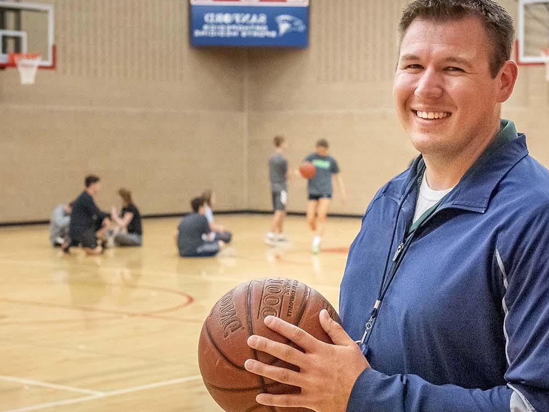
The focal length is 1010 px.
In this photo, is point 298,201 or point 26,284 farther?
point 298,201

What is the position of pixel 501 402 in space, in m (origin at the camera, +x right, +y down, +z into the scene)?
(0.39, 0.34, 1.72)

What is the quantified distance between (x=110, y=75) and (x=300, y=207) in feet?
18.4

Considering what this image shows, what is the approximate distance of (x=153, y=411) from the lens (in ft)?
20.3

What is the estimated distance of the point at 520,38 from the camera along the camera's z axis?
61.0 ft

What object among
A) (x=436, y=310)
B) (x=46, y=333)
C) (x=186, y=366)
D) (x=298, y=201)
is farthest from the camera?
(x=298, y=201)

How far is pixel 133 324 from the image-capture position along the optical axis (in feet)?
30.7

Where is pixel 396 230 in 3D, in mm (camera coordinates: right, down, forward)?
(255, 50, 2108)

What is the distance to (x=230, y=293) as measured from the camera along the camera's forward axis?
223 centimetres

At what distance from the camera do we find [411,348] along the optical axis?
190 cm

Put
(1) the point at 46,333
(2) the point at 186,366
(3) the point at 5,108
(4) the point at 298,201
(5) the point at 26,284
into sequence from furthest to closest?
(4) the point at 298,201
(3) the point at 5,108
(5) the point at 26,284
(1) the point at 46,333
(2) the point at 186,366

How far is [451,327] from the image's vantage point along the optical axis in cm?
182

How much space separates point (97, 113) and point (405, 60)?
803 inches

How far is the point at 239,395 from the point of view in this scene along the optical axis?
212 cm

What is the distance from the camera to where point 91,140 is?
71.7ft

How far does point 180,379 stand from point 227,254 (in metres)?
8.66

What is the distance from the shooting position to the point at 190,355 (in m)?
7.98

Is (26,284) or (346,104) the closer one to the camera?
(26,284)

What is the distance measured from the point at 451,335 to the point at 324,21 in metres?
22.0

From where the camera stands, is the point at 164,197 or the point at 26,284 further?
the point at 164,197

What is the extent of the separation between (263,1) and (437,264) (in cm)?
2175

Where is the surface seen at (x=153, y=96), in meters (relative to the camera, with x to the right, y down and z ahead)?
(-2.73, -2.46, 22.99)

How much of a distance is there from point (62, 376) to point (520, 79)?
614 inches
